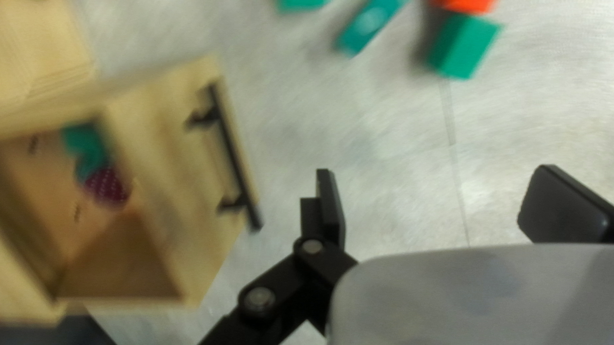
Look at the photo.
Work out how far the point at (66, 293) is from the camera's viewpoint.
It's 0.289 meters away.
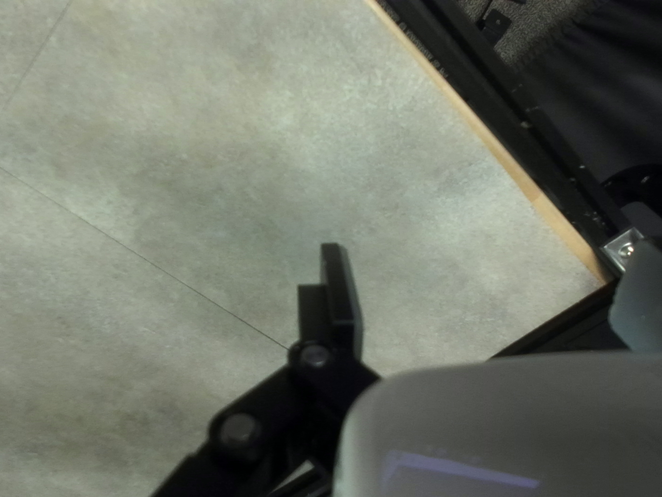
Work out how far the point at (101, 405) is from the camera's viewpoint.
It's 0.328 meters away.
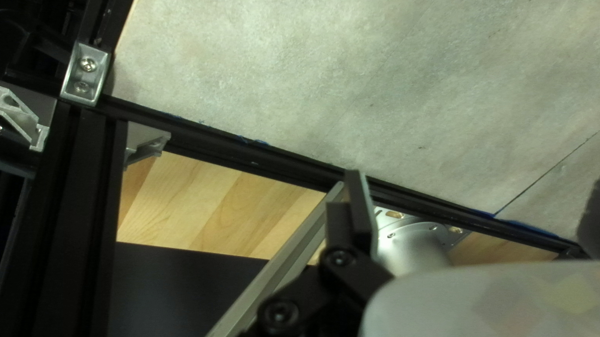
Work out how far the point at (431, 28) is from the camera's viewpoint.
It's 0.290 meters away.
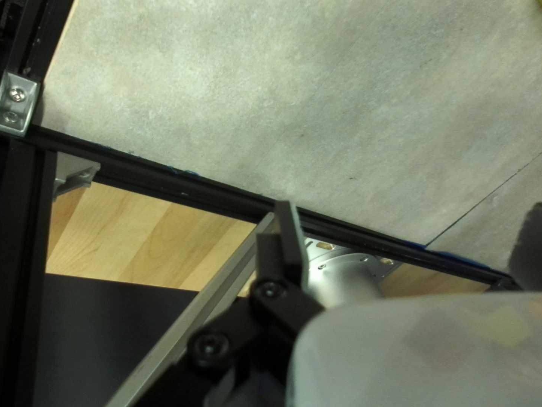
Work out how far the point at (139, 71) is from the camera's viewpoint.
It's 0.246 meters away.
